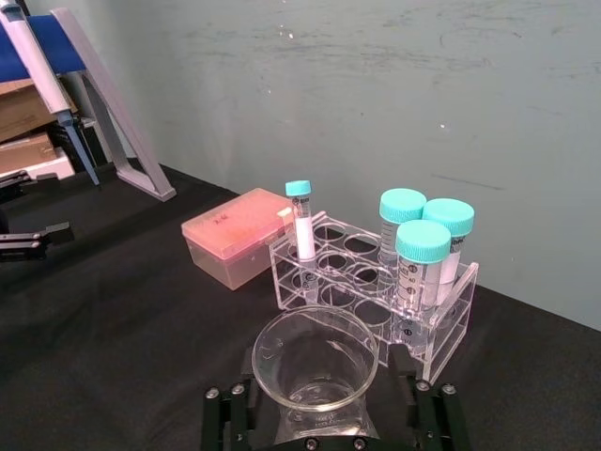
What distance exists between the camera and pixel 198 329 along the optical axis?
35.3 centimetres

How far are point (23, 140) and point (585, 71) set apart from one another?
5.993 feet

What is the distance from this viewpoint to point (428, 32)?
552 millimetres

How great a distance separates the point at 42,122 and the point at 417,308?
1808 mm

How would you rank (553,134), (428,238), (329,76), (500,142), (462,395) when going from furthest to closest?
(329,76) > (500,142) > (553,134) > (462,395) > (428,238)

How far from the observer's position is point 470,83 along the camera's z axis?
1.786 feet

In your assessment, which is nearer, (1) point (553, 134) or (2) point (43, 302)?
(2) point (43, 302)

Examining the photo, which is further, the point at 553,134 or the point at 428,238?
the point at 553,134

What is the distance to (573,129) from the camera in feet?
1.596

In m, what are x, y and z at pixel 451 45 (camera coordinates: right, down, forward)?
(0.222, -0.266, 0.539)

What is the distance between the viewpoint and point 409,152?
0.665 metres

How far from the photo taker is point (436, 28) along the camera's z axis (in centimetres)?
54.2

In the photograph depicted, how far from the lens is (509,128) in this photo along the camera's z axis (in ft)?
1.765

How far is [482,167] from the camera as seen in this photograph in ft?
1.934

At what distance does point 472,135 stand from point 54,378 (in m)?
0.616

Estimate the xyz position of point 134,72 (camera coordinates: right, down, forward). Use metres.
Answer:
(-0.547, -0.509, 1.215)

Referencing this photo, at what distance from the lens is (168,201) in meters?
0.585

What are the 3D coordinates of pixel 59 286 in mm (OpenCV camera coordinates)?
(-282, 70, 430)

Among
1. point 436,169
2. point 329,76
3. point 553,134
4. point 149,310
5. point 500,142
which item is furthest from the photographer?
point 329,76

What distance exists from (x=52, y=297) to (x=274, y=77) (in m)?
0.605

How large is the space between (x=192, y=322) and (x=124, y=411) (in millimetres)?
94

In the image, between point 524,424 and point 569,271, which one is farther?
point 569,271

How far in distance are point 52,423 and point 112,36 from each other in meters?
1.281
